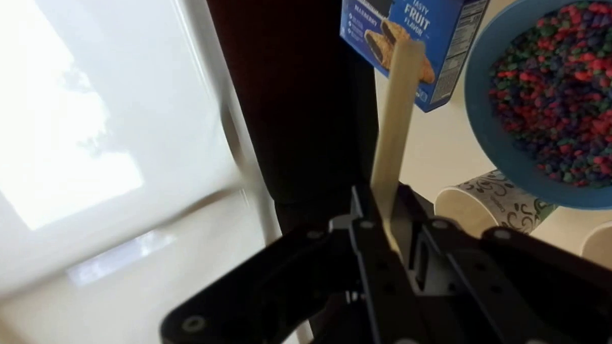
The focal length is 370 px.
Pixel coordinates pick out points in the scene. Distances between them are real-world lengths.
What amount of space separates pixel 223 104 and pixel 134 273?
0.78 m

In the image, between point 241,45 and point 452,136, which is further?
point 241,45

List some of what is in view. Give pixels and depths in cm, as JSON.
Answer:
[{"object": "spoon", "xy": [398, 115], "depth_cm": 14.6}]

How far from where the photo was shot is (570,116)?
0.31m

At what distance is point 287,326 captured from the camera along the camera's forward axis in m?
0.11

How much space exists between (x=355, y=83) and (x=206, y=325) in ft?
3.49

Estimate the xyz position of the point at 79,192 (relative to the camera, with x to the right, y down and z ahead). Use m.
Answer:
(-0.728, 0.065, 1.208)

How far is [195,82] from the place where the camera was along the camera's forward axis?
3.730ft

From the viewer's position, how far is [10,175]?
111.1 cm

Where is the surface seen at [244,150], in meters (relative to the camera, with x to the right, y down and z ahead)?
(-0.213, -0.073, 1.282)

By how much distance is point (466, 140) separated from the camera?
0.47m

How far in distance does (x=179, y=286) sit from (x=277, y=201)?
0.64 meters

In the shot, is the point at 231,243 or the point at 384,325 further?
the point at 231,243

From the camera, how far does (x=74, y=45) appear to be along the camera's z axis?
98.2cm

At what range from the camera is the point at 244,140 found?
1.22m

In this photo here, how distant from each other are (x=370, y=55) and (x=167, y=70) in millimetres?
782

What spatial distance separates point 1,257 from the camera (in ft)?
4.07

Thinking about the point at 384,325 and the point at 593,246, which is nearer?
the point at 384,325
